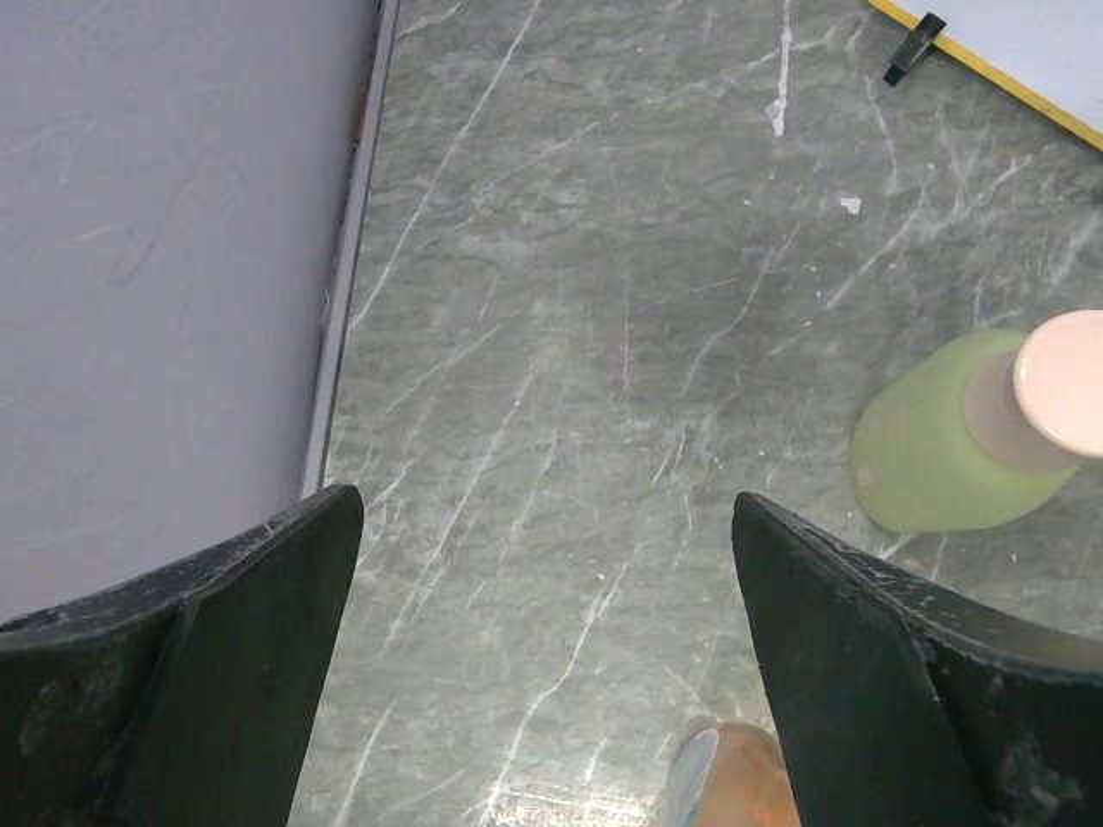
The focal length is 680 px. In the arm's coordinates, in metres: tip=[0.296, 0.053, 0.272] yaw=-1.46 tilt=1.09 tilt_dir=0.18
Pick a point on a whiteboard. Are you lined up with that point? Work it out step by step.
Whiteboard: at (1036, 47)
Spot straight below the gripper: (621, 543)
Error right in the image ≈ 0.244 m
Error up in the image ≈ 0.273 m
Image right, in the arm's axes = (cos(yaw), sin(yaw)) = (cos(-1.46), sin(-1.46)) = (0.111, -0.994)
Image up, in the arm's axes = (-sin(yaw), cos(yaw)) = (0.994, 0.111)
Move = error right × image right + error up × image up = 0.244 × (0.111, -0.994) + 0.273 × (0.994, 0.111) = (0.298, -0.212) m
New position = tip + move = (0.296, 0.053) + (0.298, -0.212) = (0.594, -0.159) m
Distance to move = √(0.298² + (-0.212)²) = 0.366 m
Lined up (within 0.02 m)? 0.366 ≥ 0.02, so no
